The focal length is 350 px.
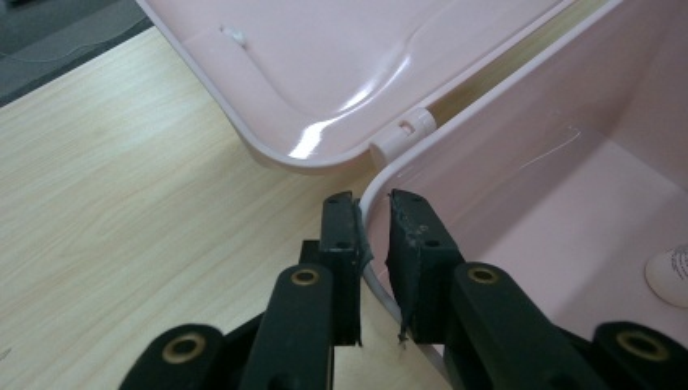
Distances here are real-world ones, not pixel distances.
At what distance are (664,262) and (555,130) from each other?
0.308 ft

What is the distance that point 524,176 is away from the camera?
228 mm

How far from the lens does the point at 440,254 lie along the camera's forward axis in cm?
7.5

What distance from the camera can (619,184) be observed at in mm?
225

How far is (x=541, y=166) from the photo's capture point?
0.23 m

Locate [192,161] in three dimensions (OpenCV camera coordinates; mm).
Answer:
(-110, -24, 257)

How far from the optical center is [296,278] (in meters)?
0.07

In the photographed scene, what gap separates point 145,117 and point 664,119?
0.36 metres

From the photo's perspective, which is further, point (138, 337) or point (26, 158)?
point (26, 158)

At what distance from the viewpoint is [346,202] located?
0.324ft

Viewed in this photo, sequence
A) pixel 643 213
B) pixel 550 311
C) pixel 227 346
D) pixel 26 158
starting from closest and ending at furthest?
pixel 227 346 < pixel 550 311 < pixel 643 213 < pixel 26 158

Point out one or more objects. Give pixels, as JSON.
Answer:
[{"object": "white hinge", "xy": [403, 132]}]

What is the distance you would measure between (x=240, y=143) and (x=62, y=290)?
146 millimetres

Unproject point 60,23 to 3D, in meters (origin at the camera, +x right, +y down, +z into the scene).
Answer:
(-1.031, -0.626, 1.277)

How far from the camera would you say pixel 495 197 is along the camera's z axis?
0.22 m

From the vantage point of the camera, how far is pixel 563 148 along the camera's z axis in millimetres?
234

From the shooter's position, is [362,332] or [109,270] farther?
[109,270]

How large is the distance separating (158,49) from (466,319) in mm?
346
